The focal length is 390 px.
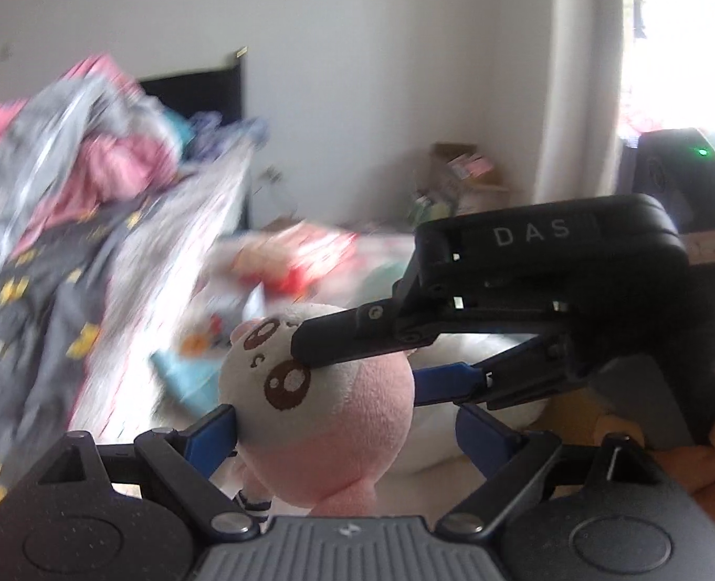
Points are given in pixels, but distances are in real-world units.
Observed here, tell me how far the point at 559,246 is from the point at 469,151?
224.5 centimetres

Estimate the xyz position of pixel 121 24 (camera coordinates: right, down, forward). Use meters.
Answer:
(-1.207, -1.421, 1.401)

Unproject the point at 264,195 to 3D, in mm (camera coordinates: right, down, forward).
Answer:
(-502, -523, 2040)

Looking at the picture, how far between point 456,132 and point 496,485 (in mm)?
2247

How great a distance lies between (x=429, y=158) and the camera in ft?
6.815

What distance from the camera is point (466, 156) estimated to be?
200.0cm

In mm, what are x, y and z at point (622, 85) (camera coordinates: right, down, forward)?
(1191, -947, 1275)

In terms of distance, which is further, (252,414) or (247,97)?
(247,97)

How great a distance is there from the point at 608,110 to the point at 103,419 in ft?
6.557

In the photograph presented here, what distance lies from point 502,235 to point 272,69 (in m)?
2.023

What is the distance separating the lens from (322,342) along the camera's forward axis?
4.97 inches

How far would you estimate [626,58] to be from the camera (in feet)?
4.007

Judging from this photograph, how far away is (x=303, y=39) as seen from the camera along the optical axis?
1665 millimetres

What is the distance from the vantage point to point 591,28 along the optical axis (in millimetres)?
1280

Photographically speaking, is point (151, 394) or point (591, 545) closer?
point (591, 545)

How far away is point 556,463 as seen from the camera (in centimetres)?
8.1

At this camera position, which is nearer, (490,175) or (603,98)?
(603,98)

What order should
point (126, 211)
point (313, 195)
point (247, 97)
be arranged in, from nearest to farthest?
point (126, 211) → point (247, 97) → point (313, 195)

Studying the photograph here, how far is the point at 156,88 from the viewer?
1575 mm

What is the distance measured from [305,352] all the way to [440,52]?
7.137ft

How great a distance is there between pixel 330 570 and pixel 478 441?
0.075 metres

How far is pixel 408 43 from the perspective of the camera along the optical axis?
69.02 inches

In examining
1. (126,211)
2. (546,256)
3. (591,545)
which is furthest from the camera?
(126,211)
